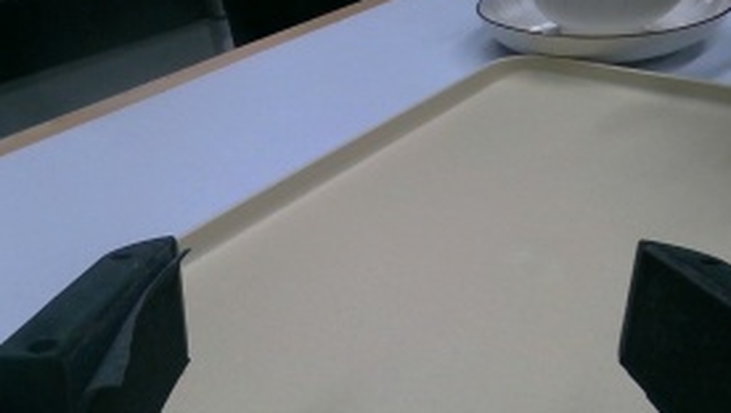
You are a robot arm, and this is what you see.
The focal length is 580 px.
**For my depth test, please say which of the tray at (525,255) and the point at (165,268) is the farther object.**
The tray at (525,255)

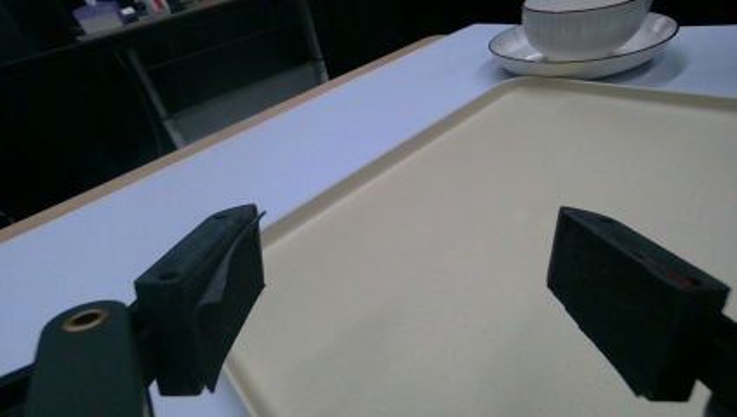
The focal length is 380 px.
**For my depth test, please say which of the point at (506,167) and the bowl at (586,21) is the farther object.**
The bowl at (586,21)

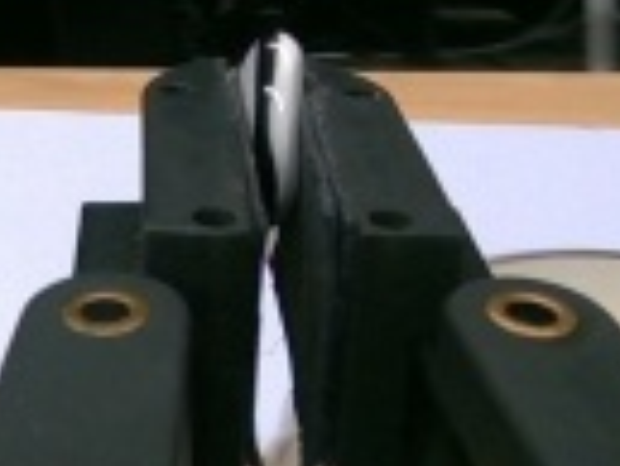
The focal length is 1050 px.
**For my depth test, please say which of the spoon at (271,112) and the point at (180,281) is the farther object.**
The spoon at (271,112)

